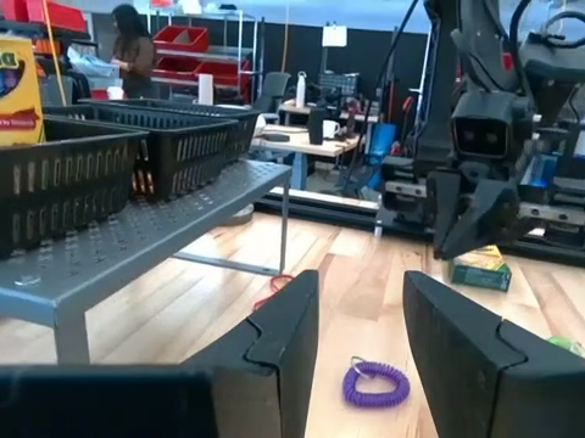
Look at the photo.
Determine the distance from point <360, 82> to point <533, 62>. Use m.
approx. 3.58 m
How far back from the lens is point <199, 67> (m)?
approx. 3.83 m
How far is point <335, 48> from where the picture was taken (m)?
approx. 3.72 m
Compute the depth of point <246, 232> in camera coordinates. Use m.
approx. 0.62 m
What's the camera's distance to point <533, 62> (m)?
approx. 0.32 m
